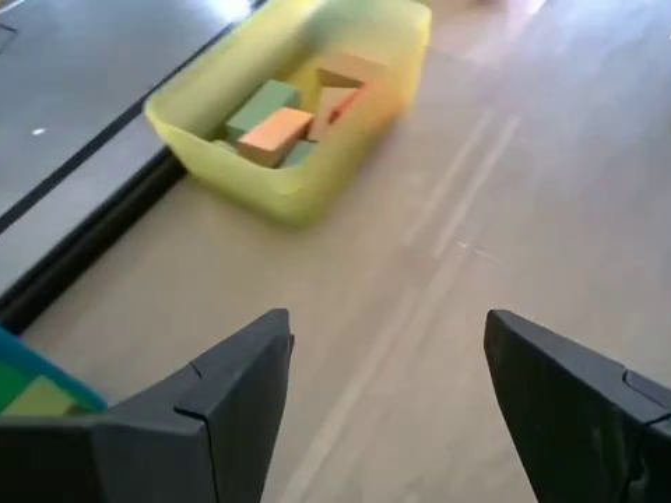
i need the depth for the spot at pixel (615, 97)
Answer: 0.353 metres.
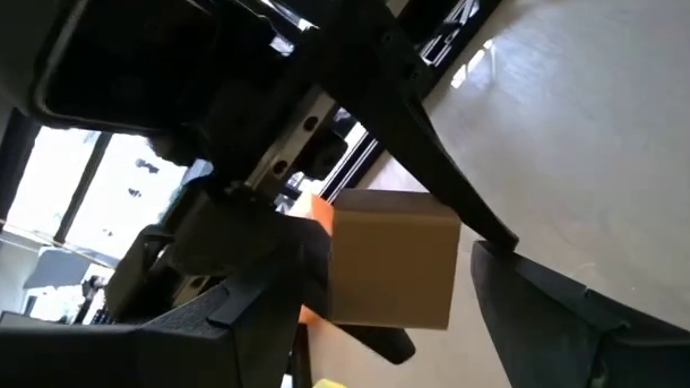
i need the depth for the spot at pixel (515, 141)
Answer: 0.360 metres.
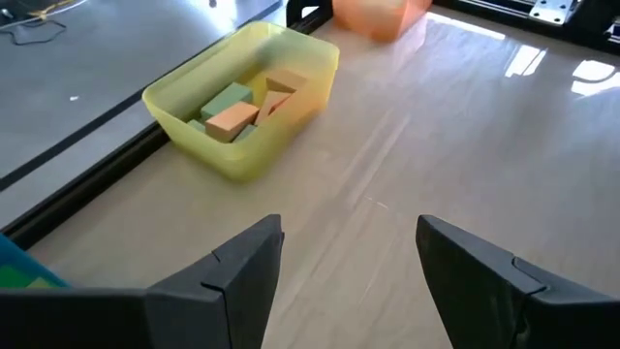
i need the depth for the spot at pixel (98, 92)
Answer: 1.711 metres.
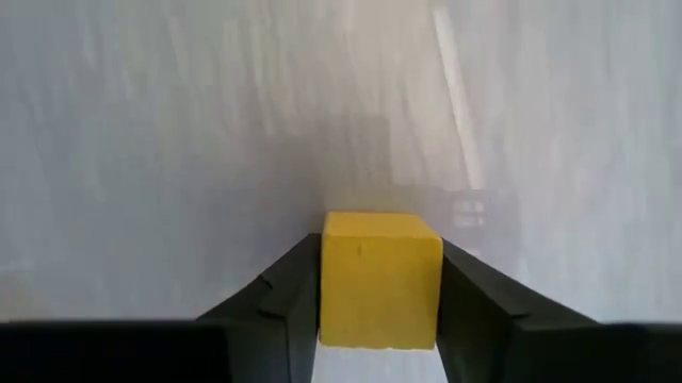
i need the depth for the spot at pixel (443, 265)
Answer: 0.086 metres.
